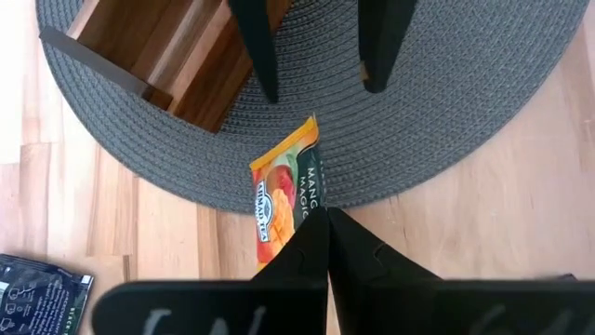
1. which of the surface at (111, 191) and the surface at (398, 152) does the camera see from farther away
The surface at (111, 191).
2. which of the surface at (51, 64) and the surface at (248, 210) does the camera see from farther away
The surface at (51, 64).
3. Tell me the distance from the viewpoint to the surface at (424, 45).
About 0.177 m from the camera.
